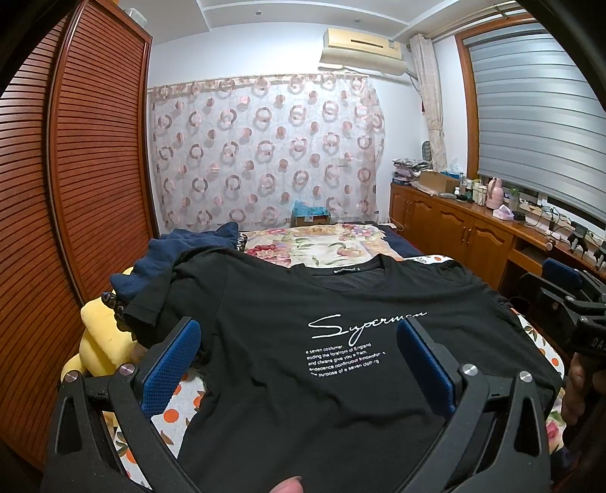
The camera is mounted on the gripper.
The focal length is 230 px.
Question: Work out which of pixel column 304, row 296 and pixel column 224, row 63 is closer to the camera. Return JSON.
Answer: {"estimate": "pixel column 304, row 296"}

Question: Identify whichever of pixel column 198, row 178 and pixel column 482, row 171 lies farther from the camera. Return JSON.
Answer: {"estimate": "pixel column 198, row 178"}

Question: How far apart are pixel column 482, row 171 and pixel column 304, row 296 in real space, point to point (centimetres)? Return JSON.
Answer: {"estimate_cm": 195}

